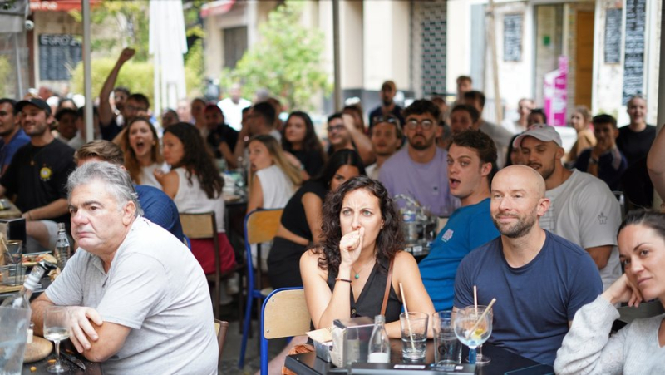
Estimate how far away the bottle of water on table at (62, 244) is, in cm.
428.1
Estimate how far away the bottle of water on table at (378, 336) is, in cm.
266.4
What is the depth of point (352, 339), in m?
2.650
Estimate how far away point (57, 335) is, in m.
2.748
